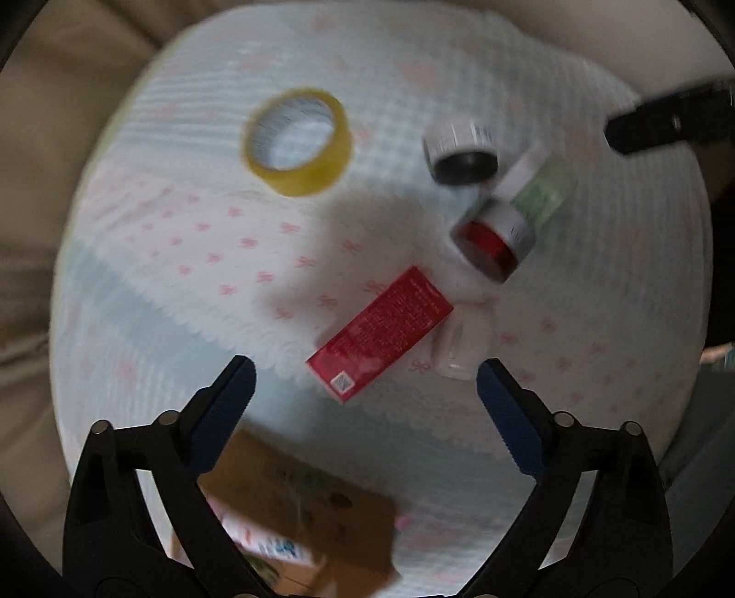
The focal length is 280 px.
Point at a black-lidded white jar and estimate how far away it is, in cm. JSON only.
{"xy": [461, 152], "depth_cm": 16.1}
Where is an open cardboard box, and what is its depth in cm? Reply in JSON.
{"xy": [312, 506], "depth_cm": 15.8}
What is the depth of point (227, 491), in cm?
13.8
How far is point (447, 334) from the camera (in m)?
0.19
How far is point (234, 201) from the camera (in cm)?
22.3
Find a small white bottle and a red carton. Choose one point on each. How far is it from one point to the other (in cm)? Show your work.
Small white bottle: at (461, 343), depth ≈ 18.5 cm
Red carton: at (381, 335), depth ≈ 16.2 cm
Gap in the image plane ≈ 5.8 cm
Depth gap = 18.5 - 16.2 = 2.3 cm
Distance = √(gap in the image plane² + depth gap²) = √(5.8² + 2.3²) = 6.2 cm
